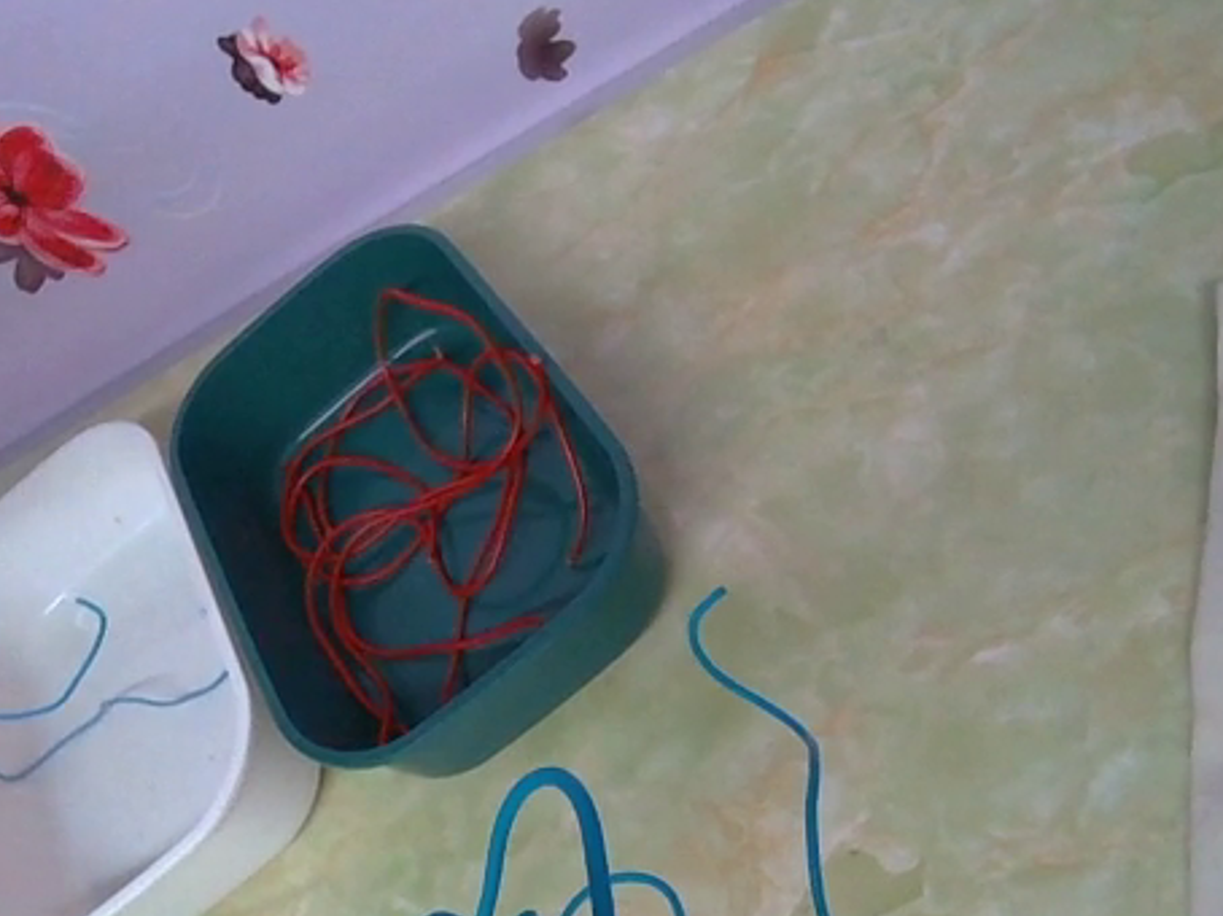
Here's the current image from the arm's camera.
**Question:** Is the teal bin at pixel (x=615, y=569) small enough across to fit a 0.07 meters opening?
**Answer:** no

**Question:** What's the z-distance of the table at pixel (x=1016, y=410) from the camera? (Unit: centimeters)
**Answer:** 38.9

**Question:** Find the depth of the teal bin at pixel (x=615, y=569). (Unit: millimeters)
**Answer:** 358

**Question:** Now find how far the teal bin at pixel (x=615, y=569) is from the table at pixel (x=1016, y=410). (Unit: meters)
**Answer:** 0.165

